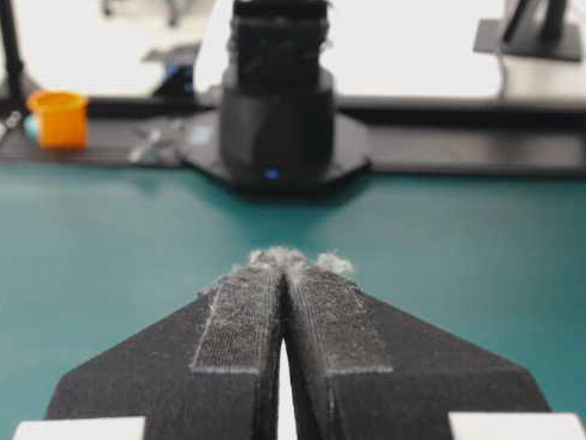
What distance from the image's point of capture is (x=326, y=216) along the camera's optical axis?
0.74 meters

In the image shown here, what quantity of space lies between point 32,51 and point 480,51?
0.69 meters

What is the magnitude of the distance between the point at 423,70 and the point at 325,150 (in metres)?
0.37

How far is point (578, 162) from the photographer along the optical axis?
85.6 cm

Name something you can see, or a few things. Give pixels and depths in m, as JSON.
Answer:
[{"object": "orange cup", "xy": [61, 118], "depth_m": 0.815}]

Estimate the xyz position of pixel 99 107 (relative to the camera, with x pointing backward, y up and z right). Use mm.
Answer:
(-920, 133, -230)

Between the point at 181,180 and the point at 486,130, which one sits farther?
the point at 486,130

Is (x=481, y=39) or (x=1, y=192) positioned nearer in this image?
(x=1, y=192)

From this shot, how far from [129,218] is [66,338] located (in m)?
0.17

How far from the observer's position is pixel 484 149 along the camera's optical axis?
87.8 cm

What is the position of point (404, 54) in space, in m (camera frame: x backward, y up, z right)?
(-1.154, 0.243, 0.163)

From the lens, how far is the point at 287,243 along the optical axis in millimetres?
695

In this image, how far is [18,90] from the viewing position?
92.7 centimetres

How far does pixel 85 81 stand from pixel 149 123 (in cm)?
26.1

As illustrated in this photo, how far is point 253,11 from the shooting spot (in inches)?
28.07

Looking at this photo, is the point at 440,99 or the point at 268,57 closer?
the point at 268,57

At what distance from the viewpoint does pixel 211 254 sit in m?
0.68

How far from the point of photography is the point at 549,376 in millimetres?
554
